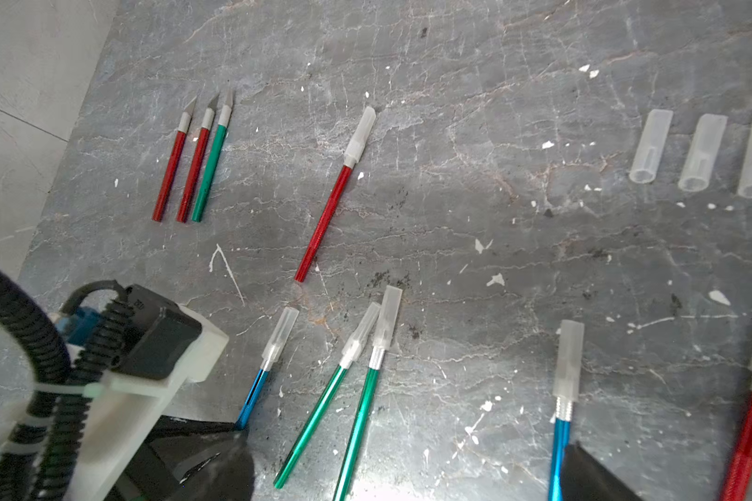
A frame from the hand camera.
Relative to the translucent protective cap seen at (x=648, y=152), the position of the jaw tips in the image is lower.
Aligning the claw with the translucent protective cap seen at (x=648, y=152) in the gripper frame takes 0.13 m right and 0.07 m up.
